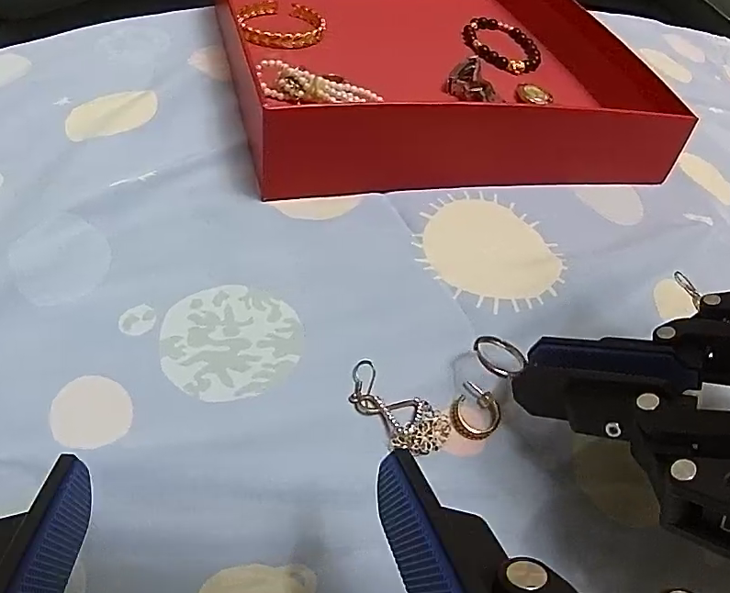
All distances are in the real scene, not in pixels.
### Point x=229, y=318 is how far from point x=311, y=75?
It comes to 6.0 inches.

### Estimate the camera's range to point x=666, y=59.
About 17.2 inches.

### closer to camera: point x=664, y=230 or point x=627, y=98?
Point x=664, y=230 sits closer.

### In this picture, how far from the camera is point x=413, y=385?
7.8 inches, roughly.

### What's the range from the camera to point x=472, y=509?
It's roughly 6.9 inches from the lens.

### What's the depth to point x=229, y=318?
Looks like 8.0 inches.

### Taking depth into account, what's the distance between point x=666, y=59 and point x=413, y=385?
I'd say 17.0 inches.

